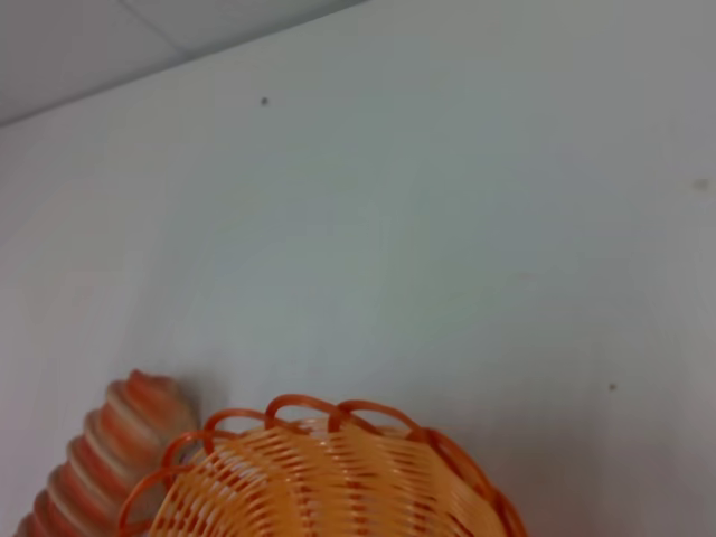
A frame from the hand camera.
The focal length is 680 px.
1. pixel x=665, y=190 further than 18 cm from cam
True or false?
true
